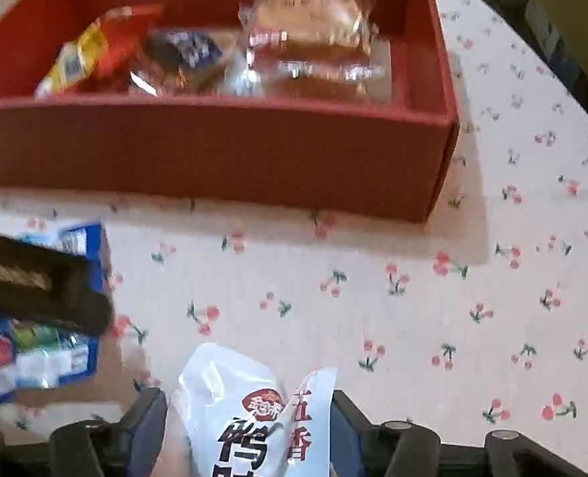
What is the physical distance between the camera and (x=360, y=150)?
0.215 meters

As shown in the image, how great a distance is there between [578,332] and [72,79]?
0.286 meters

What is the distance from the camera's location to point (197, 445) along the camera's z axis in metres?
0.129

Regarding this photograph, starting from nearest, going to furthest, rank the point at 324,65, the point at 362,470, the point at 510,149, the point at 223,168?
the point at 362,470, the point at 324,65, the point at 223,168, the point at 510,149

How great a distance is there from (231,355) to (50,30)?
1.045ft

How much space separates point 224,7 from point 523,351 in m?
0.311

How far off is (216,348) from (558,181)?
9.15 inches

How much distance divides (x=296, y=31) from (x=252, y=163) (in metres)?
0.067

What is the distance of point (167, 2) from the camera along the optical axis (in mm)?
350

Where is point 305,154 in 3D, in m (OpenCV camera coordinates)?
(0.005, -0.038, 0.222)

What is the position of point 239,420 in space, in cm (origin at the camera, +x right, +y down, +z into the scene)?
(-1.5, 5.1, 13.3)

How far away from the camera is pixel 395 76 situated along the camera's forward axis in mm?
321

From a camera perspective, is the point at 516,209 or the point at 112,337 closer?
the point at 112,337

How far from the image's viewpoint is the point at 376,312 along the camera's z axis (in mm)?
222

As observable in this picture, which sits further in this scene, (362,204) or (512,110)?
(512,110)

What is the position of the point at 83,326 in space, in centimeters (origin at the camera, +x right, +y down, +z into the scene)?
(-6.3, 2.6, 13.9)

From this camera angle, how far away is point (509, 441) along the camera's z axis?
82 mm

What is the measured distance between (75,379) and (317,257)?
125mm

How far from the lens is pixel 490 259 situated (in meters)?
0.238

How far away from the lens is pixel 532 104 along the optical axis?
1.036 ft

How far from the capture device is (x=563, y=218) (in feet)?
0.837

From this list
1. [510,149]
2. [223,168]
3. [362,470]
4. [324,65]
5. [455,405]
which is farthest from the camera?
[510,149]

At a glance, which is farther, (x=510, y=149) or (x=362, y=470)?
(x=510, y=149)
